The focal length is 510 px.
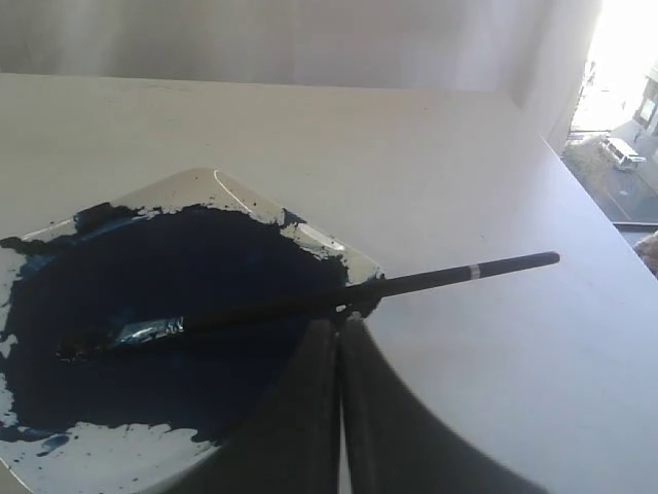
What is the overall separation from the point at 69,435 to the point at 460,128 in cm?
50.7

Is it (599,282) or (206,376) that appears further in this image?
(599,282)

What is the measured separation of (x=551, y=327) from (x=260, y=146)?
34.1 cm

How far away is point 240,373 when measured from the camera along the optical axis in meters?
0.300

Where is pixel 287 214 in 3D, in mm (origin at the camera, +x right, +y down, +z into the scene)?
(-33, -9, 412)

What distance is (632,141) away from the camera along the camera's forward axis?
2006mm

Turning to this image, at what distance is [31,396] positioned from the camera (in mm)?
283

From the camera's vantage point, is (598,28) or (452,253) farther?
(598,28)

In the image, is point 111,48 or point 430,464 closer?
point 430,464

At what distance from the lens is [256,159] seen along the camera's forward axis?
528 millimetres

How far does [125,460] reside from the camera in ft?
0.841

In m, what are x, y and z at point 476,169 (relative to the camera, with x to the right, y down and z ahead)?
(0.154, -0.058, 0.528)

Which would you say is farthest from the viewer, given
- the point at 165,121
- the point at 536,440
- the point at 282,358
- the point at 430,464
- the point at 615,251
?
the point at 165,121

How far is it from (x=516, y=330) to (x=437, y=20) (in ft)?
1.836

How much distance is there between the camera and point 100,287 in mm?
354

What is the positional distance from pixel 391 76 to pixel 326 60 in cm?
10.5

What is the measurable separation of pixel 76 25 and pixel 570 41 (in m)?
0.724

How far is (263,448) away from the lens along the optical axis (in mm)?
72

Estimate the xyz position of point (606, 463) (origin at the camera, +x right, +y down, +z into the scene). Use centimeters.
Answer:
(14.5, 12.4, 26.6)

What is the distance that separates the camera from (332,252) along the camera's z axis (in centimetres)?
37.7

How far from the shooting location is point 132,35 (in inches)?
29.61

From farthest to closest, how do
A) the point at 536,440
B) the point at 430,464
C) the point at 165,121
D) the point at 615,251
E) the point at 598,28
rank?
the point at 598,28, the point at 165,121, the point at 615,251, the point at 536,440, the point at 430,464

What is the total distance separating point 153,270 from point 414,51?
57.0 centimetres
